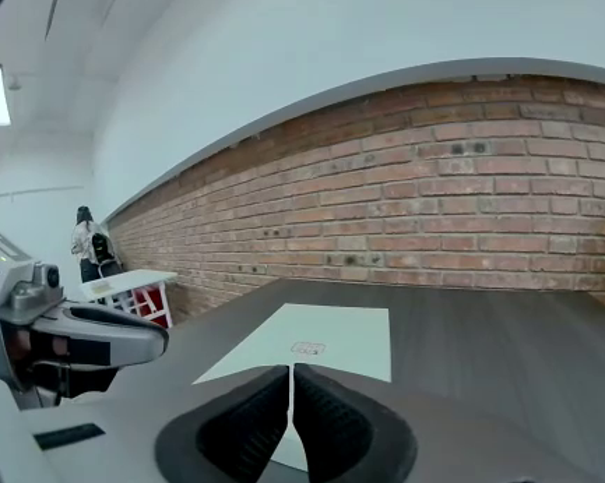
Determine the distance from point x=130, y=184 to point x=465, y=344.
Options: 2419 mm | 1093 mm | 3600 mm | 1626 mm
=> 2419 mm
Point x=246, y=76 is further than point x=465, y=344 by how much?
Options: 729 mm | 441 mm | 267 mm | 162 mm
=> 441 mm
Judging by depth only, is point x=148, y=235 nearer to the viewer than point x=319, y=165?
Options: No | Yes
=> No
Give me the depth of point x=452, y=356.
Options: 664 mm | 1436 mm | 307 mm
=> 307 mm
